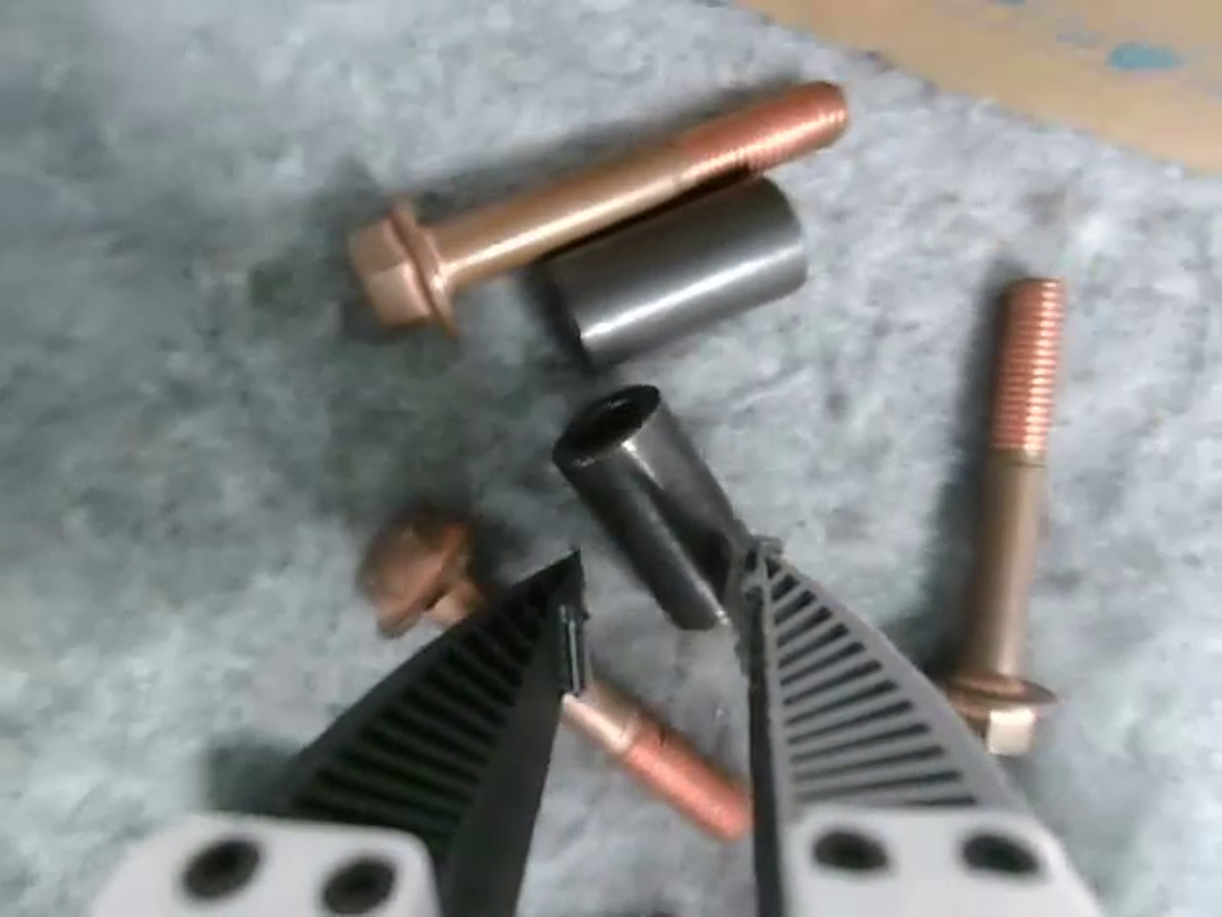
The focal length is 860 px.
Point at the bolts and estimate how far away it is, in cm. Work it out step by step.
Location: (590, 201)
Edges: (361, 282), (836, 136)
Apparent span = sqrt((836 - 361)^2 + (282 - 136)^2) = 497 px
Real span ≈ 7.0 cm
Distance from the camera = focal length * real span / apparent span = 860 * 7.0 / 497 = 12.1 cm
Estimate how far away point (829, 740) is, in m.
0.087
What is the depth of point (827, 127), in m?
0.123
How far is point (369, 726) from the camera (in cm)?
9.5
